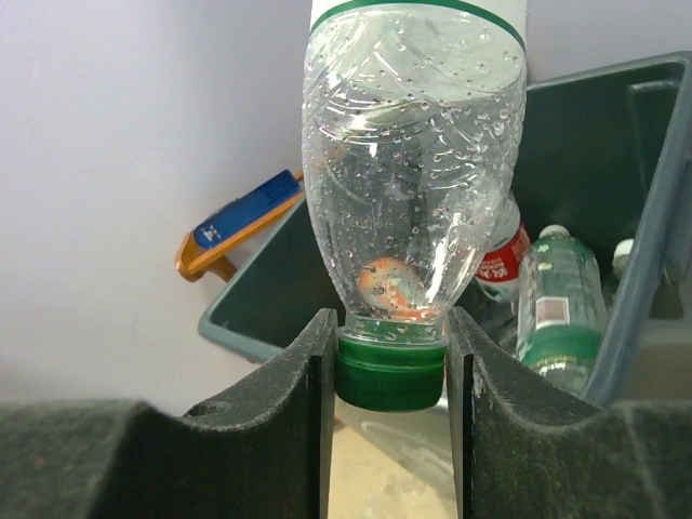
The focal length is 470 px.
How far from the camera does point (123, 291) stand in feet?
2.364

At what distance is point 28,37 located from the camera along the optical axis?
0.567 metres

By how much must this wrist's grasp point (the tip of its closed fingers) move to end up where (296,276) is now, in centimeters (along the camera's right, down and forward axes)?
(-5.8, -0.3, 28.1)

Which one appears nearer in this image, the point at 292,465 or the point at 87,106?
the point at 292,465

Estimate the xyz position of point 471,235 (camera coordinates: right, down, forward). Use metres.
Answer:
(0.032, -0.006, 0.115)

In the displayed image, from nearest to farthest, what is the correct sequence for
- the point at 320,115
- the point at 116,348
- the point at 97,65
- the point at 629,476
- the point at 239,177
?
the point at 629,476 < the point at 320,115 < the point at 97,65 < the point at 239,177 < the point at 116,348

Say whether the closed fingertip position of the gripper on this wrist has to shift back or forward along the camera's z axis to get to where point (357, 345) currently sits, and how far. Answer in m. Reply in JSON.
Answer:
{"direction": "back", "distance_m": 0.030}

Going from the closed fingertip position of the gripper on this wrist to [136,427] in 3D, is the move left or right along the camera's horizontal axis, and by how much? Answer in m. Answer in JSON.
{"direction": "left", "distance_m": 0.032}

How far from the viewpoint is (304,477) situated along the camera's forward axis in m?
0.086

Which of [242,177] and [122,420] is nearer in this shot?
[122,420]

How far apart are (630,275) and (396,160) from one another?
0.134 metres

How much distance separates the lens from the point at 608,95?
1.027ft

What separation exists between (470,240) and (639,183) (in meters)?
0.303

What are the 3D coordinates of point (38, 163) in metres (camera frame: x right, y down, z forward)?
(-0.380, -0.119, 0.623)

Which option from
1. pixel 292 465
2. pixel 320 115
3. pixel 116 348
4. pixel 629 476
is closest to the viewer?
pixel 629 476

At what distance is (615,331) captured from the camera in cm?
17.3

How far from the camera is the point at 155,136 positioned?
0.638 m

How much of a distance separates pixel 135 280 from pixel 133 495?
735 mm

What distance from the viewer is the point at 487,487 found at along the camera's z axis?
0.244 feet

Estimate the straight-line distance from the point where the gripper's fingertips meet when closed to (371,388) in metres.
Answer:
0.035

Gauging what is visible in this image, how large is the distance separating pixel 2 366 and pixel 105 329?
146 millimetres

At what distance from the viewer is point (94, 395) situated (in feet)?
2.574

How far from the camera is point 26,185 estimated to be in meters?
0.631

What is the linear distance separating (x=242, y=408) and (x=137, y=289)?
71.2 cm

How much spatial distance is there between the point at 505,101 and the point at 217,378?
80.1cm

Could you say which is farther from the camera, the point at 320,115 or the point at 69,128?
the point at 69,128

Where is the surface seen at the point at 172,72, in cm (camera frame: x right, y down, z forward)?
(-21.4, -23.3, 60.9)
